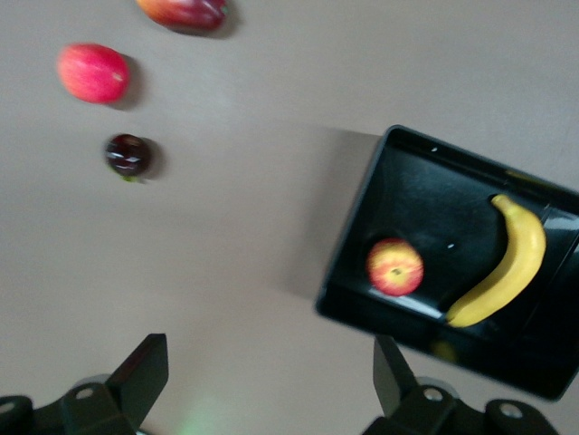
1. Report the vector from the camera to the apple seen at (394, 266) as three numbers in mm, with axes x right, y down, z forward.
(129, 57, 442)
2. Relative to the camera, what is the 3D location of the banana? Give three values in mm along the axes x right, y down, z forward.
(295, 57, 451)
